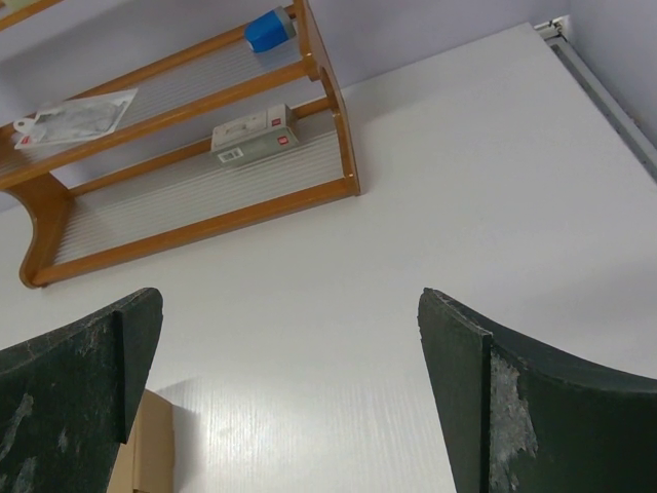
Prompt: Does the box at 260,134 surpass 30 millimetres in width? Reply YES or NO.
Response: YES

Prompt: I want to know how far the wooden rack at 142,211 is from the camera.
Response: 651 millimetres

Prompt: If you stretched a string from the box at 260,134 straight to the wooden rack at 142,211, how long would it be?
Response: 215 millimetres

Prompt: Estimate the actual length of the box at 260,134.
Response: 120 millimetres

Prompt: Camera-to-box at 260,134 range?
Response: 582 millimetres

